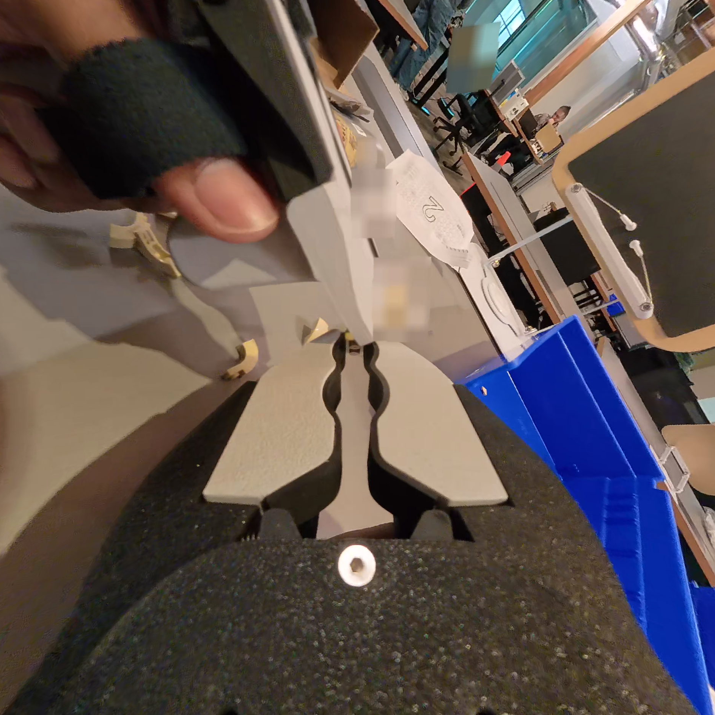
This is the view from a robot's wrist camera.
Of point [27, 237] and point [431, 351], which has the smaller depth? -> Point [27, 237].
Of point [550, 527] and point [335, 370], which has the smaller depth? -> Point [550, 527].
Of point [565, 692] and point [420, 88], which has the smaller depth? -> Point [565, 692].
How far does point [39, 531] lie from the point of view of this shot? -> 10.3 cm.
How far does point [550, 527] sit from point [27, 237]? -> 21.1 cm.
